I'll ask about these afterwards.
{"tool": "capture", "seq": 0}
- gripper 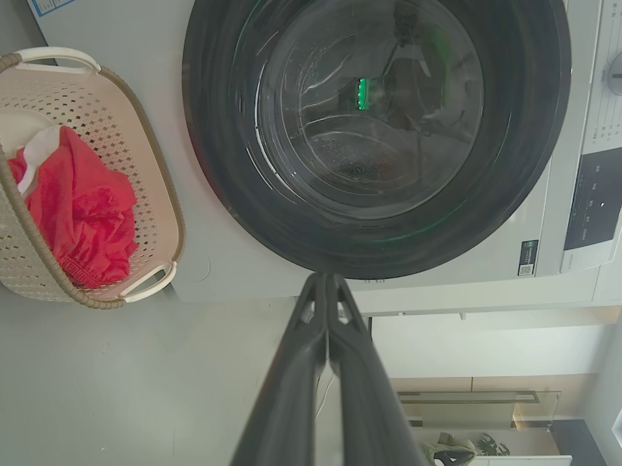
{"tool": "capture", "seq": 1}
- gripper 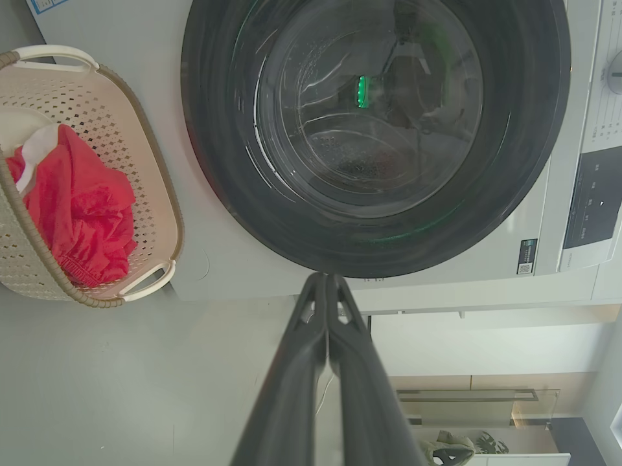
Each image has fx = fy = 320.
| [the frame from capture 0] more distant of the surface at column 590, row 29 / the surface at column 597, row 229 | The surface at column 597, row 229. |
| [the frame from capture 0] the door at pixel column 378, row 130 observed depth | 41.4 centimeters. |
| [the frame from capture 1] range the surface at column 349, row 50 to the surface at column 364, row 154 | 13.0 centimeters. |
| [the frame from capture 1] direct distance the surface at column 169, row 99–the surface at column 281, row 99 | 14.9 centimeters. |
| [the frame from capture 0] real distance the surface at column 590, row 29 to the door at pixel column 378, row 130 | 24.2 centimeters. |
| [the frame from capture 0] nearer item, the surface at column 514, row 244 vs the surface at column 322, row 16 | The surface at column 322, row 16. |
